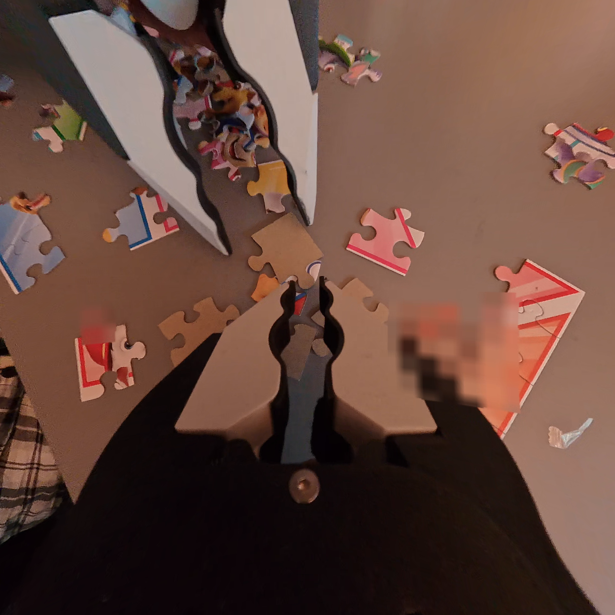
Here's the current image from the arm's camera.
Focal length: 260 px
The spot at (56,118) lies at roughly 19.8 centimetres from the camera.
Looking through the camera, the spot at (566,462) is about 13.9 centimetres away.
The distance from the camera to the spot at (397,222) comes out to 17.0 centimetres.
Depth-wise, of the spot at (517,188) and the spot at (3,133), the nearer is the spot at (517,188).
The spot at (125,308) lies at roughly 16.8 centimetres from the camera.
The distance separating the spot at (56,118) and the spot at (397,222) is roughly 26.7 centimetres.
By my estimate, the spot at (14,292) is 17.2 centimetres from the camera.
